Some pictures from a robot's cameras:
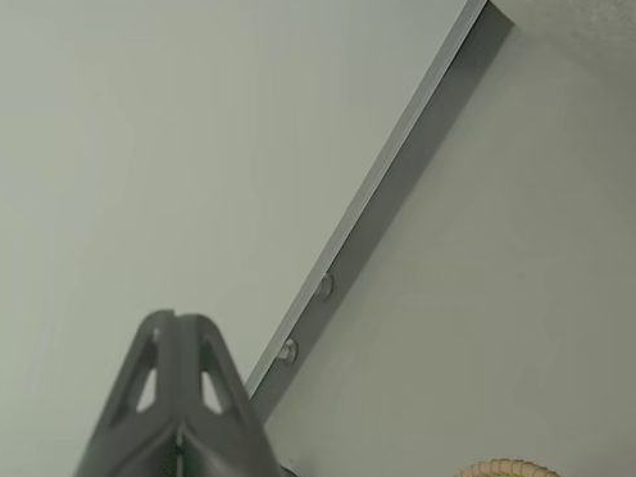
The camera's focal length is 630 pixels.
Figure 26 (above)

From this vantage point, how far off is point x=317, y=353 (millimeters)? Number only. 851
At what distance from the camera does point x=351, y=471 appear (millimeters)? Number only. 740
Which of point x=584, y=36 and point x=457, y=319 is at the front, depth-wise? point x=584, y=36
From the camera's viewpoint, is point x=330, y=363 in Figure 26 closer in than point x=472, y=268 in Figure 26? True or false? false
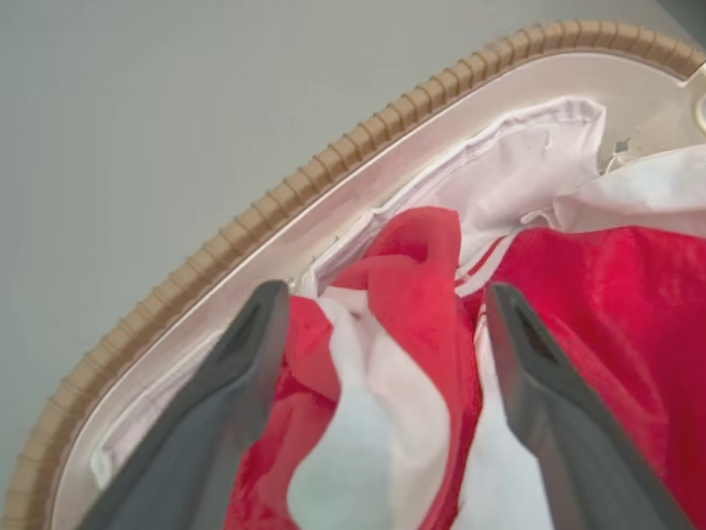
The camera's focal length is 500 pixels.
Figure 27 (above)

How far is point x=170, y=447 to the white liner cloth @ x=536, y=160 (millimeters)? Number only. 204
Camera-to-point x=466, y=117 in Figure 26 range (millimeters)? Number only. 743
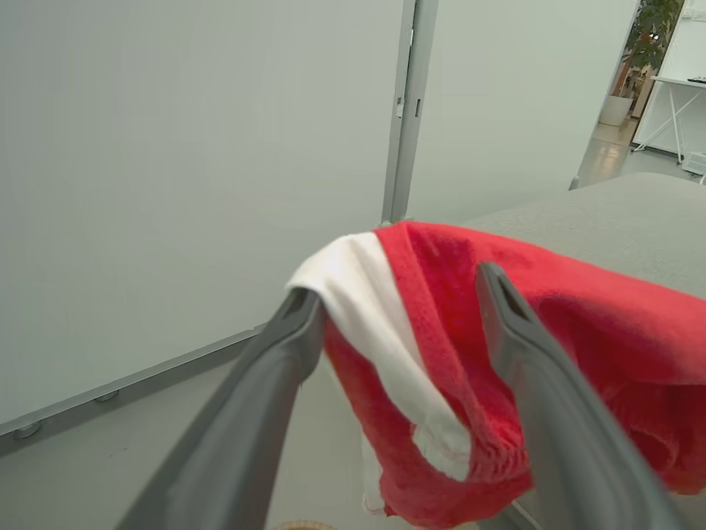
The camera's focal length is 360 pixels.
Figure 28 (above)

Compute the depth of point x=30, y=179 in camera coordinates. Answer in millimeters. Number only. 419
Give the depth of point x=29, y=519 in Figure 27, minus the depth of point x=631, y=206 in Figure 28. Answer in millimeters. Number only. -493
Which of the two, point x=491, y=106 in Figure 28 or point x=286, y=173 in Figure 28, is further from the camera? point x=491, y=106 in Figure 28
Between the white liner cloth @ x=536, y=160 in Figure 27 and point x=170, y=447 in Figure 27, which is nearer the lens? point x=170, y=447 in Figure 27
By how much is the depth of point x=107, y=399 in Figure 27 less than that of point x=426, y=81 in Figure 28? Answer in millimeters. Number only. 536
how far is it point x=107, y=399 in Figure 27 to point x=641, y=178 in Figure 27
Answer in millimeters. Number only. 210
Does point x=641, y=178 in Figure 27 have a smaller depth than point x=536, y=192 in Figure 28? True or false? true
